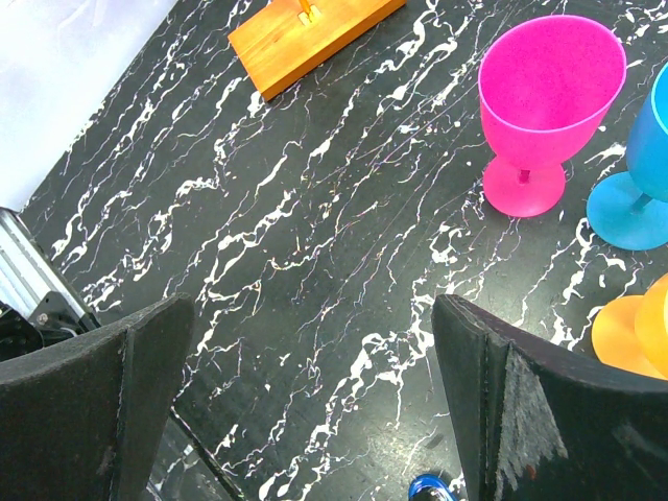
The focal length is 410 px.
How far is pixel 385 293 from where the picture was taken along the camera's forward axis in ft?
1.381

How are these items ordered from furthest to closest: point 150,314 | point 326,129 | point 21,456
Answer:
point 326,129
point 150,314
point 21,456

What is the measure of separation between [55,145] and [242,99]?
13.20 inches

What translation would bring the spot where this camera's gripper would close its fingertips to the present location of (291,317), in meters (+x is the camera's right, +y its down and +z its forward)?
(-0.039, 0.052, 0.298)

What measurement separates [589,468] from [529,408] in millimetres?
16

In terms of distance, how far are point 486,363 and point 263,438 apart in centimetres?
38.0

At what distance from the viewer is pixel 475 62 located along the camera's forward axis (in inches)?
17.82

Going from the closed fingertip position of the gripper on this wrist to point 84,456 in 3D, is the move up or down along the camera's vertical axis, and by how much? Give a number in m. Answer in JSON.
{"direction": "down", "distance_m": 0.023}

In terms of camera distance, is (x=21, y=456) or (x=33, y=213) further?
(x=33, y=213)

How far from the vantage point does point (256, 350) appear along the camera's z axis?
1.484 feet

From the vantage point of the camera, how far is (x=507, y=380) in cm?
9.0

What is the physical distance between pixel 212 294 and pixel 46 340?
204 millimetres

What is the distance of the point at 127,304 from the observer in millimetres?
527

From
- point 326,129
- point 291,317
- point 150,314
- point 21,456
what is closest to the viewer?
point 21,456

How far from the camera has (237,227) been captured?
50.0cm

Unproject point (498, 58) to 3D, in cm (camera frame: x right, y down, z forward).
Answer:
(11.1, -13.3, 27.7)

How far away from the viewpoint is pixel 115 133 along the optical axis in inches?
24.23

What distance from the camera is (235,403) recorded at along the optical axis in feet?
1.459

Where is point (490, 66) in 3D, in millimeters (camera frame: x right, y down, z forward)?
(105, -127, 275)

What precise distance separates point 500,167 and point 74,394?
41.4cm

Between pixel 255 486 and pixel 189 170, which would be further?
pixel 189 170

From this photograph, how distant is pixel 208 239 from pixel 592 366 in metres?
0.479

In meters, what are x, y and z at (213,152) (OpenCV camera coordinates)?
(-0.160, -0.134, 0.542)

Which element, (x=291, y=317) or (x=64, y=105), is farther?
(x=64, y=105)

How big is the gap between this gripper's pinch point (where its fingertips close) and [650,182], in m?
0.253

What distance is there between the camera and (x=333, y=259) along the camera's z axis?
0.449 metres

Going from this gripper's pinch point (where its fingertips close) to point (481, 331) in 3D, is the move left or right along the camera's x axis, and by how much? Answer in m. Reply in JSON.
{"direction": "right", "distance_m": 0.046}
